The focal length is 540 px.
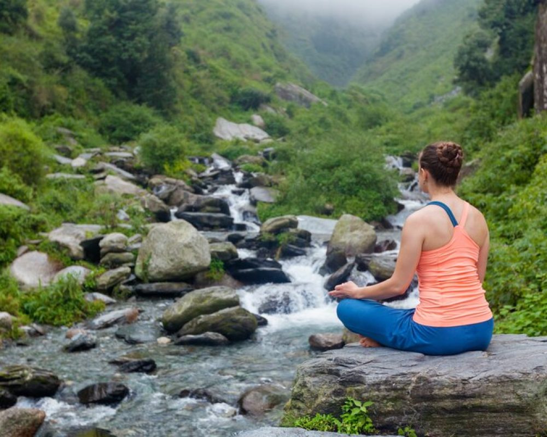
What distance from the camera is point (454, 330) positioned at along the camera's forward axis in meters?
4.29

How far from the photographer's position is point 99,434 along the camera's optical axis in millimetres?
7414

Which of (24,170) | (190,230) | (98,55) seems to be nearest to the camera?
(190,230)

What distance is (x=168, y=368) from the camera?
9.85 m

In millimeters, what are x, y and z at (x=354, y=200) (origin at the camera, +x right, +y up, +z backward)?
(3426, 755, -23141)

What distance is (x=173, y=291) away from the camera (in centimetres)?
1416

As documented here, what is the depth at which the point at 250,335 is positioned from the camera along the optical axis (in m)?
11.8

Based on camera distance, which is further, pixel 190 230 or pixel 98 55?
pixel 98 55

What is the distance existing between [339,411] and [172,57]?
3932cm

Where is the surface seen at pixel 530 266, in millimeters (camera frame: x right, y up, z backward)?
(3814, -719, -8094)

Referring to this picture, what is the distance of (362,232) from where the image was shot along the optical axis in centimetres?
1691

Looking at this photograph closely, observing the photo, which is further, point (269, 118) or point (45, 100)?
point (269, 118)

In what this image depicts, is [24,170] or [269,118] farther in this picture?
[269,118]

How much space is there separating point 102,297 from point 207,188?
14119 millimetres

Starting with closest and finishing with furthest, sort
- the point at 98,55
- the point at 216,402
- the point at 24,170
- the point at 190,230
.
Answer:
the point at 216,402 → the point at 190,230 → the point at 24,170 → the point at 98,55

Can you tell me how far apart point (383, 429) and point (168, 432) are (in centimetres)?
422

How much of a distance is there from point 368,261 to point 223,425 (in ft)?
27.2

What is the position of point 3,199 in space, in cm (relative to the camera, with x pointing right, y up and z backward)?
(-807, 58, -1627)

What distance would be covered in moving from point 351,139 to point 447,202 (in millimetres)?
21845

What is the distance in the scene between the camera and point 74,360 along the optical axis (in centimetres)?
1014

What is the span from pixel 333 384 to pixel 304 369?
0.37 m

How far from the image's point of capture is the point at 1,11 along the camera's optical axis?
31594mm

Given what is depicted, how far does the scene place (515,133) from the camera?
17.4m
